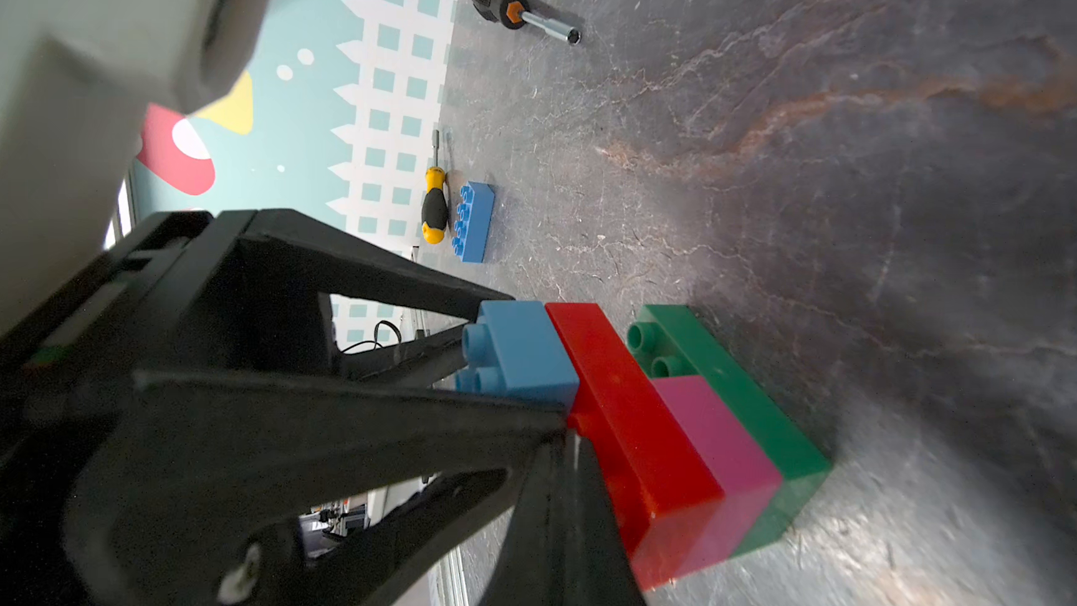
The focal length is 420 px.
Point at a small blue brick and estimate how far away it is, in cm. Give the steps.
Pixel: (518, 361)
Opposite edges: (462, 340), (569, 358)
Size in the image = sqrt((569 - 462)^2 + (358 - 340)^2) = 109 px
Physical size: about 2.9 cm
Depth = focal length * physical size / size in the image = 420 * 2.9 / 109 = 11.2 cm
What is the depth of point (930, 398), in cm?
9.0
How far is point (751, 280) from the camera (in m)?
0.132
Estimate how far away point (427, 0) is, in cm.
64.5
